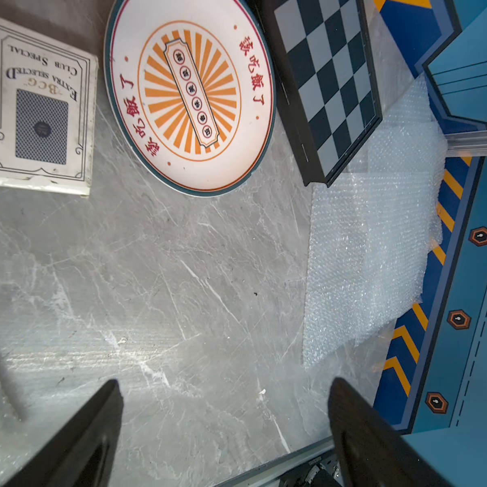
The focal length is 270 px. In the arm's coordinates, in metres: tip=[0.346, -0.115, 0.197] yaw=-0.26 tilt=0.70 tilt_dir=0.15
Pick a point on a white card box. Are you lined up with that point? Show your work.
White card box: pixel (36, 106)
Where the gripper would land if it went straight down: (99, 266)
Offset right in the picture ≈ -0.032 m
Offset up in the picture ≈ 0.113 m
Picture right, in the arm's axes = (cos(yaw), sin(yaw)) = (cos(-0.26), sin(-0.26)) = (0.966, -0.257)
Picture up, in the arm's axes = (-sin(yaw), cos(yaw)) = (0.257, 0.966)
Move = offset right × picture right + offset up × picture up = -0.032 × (0.966, -0.257) + 0.113 × (0.257, 0.966) = (-0.002, 0.117) m
New position = tip + move = (0.346, -0.115) + (-0.002, 0.117) = (0.344, 0.002) m
Distance to move = √((-0.002)² + 0.117²) = 0.117 m
Lined up (within 0.02 m)? 0.117 ≥ 0.02, so no
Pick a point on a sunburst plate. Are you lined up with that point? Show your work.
Sunburst plate: pixel (190, 96)
Where the gripper would land if it went straight down: (99, 266)
Offset right in the picture ≈ 0.090 m
Offset up in the picture ≈ 0.139 m
Picture right, in the arm's axes = (cos(yaw), sin(yaw)) = (cos(-0.26), sin(-0.26)) = (0.966, -0.257)
Picture up, in the arm's axes = (-sin(yaw), cos(yaw)) = (0.257, 0.966)
Move = offset right × picture right + offset up × picture up = 0.090 × (0.966, -0.257) + 0.139 × (0.257, 0.966) = (0.123, 0.111) m
New position = tip + move = (0.346, -0.115) + (0.123, 0.111) = (0.469, -0.004) m
Distance to move = √(0.123² + 0.111²) = 0.166 m
Lined up (within 0.02 m)? 0.166 ≥ 0.02, so no
